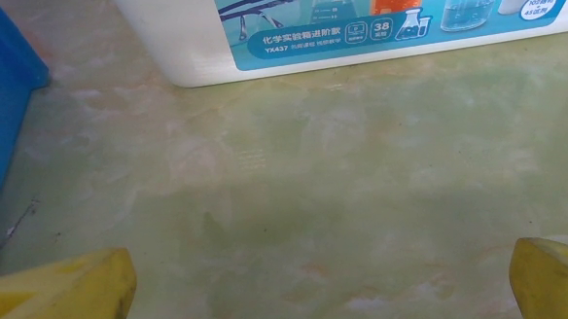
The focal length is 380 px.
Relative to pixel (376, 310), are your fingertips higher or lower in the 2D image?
In the 2D image, the fingertips appear higher than pixel (376, 310).
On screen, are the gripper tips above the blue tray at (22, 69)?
No.
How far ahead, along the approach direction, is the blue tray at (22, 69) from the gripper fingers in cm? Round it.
15 centimetres more.
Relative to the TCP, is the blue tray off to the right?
No
